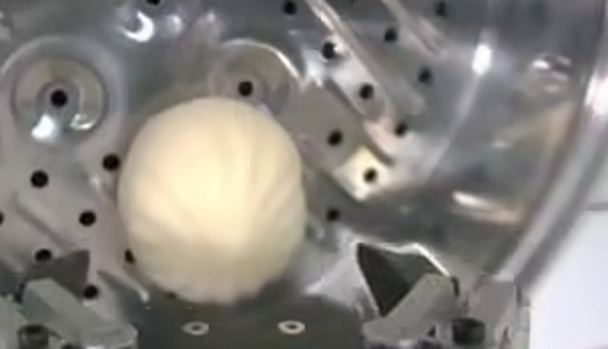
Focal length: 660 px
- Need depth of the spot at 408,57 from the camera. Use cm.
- The camera is 27.9 cm from the spot at 408,57.
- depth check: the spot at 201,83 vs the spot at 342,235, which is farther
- The more distant is the spot at 342,235.
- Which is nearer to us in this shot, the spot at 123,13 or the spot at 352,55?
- I'd say the spot at 123,13.
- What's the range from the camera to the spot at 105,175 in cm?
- 24.8 cm, roughly.
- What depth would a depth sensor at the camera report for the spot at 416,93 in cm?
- Around 28.6 cm.
